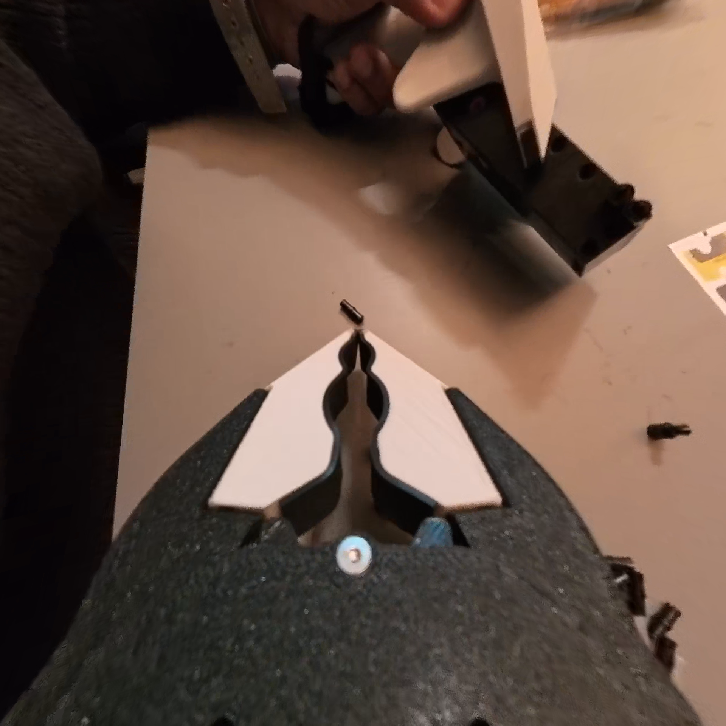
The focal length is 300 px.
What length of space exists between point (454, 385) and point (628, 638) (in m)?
0.119

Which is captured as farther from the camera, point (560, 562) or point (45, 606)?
point (45, 606)

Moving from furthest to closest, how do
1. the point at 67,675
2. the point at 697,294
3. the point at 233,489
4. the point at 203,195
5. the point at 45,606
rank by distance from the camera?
the point at 203,195
the point at 697,294
the point at 45,606
the point at 233,489
the point at 67,675

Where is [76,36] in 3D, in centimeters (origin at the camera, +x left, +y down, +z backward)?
(17.3, -19.7, -18.4)

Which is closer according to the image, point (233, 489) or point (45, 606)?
point (233, 489)

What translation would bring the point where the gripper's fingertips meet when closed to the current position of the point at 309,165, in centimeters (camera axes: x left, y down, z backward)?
(3.7, -12.1, -5.6)

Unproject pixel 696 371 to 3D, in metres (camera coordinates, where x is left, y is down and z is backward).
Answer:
(-0.170, 0.005, -0.155)

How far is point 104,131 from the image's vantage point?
0.739 feet

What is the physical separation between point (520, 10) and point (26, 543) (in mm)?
286

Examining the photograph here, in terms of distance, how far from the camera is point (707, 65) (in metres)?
0.209

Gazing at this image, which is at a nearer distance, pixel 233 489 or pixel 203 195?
pixel 233 489

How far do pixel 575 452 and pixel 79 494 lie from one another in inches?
9.62

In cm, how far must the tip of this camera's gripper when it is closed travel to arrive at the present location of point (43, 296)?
16.3

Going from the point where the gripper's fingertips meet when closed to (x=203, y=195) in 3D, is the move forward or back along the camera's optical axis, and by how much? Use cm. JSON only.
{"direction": "forward", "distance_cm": 5.5}

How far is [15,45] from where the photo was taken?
18.0 centimetres

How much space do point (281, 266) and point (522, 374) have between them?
0.152 meters

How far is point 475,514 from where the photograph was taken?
0.206ft

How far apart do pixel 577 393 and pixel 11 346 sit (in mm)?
260

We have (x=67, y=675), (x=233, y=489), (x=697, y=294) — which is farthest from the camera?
(x=697, y=294)

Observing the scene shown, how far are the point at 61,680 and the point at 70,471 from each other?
14.8 cm

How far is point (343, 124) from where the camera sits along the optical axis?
218 millimetres

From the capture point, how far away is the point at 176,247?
0.647ft

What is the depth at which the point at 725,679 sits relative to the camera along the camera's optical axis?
0.398 ft

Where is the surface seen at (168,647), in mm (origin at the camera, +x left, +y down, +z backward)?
(27, 39, -42)

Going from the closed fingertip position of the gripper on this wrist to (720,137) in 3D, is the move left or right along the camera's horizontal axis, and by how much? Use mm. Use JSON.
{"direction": "right", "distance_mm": 226}

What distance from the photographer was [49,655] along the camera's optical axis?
14.0cm

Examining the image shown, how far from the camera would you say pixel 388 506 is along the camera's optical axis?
0.075 metres
